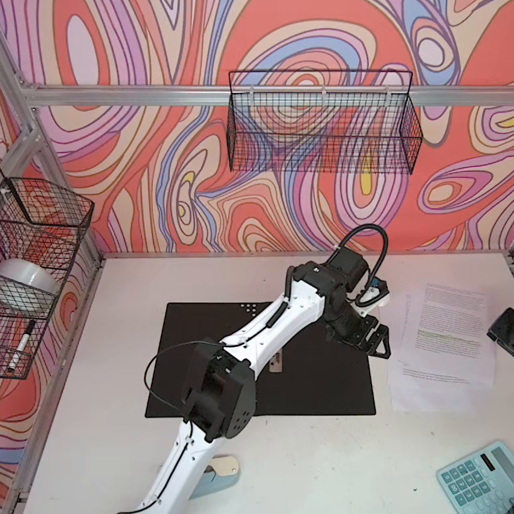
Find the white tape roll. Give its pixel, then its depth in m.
(17, 276), 0.752 m
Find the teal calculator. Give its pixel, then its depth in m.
(486, 485), 0.823 m
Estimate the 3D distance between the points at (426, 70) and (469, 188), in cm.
33.8
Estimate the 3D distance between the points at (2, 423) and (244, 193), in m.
0.729
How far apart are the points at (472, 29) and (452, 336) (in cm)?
64.9
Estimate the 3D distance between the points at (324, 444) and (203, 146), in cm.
72.0
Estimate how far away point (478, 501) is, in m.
0.808
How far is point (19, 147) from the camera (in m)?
0.905
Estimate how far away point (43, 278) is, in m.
0.754
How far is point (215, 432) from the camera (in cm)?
61.1
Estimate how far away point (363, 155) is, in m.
1.059
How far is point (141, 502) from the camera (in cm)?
64.9
